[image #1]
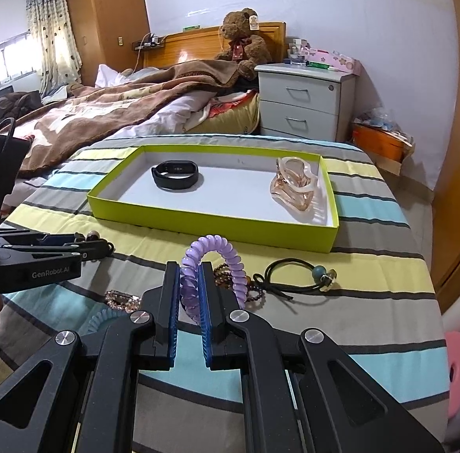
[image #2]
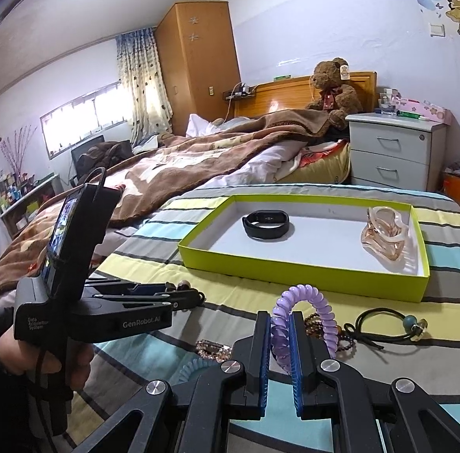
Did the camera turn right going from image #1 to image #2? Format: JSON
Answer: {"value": "no"}
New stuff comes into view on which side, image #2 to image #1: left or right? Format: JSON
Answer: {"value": "right"}
